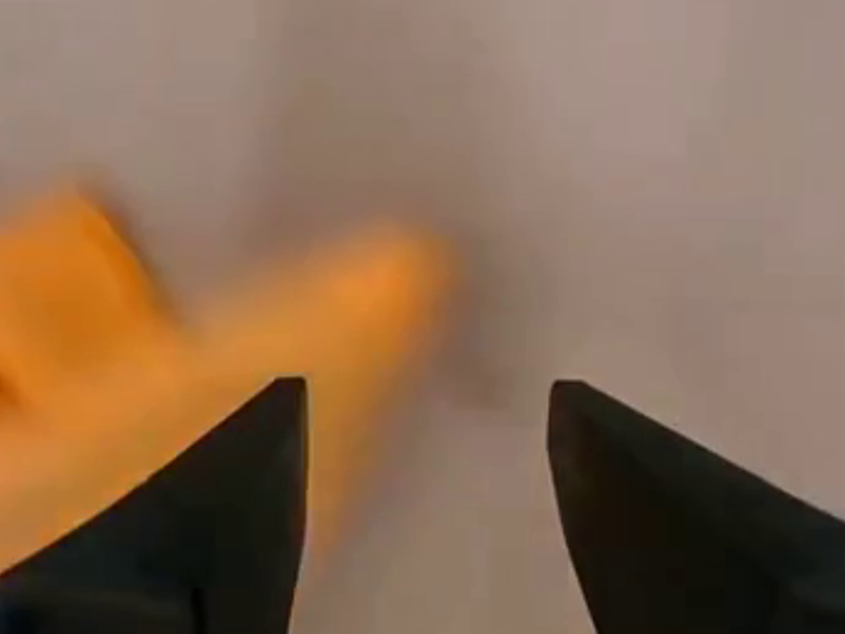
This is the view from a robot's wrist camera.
[request] How far off is the orange cloth near 15,390 from whoever took this picture, in m?
[reply] Depth: 0.156 meters.
[request] Identify whether the orange cloth near 15,390 is left or right of the gripper in the image.
[reply] Should be left.
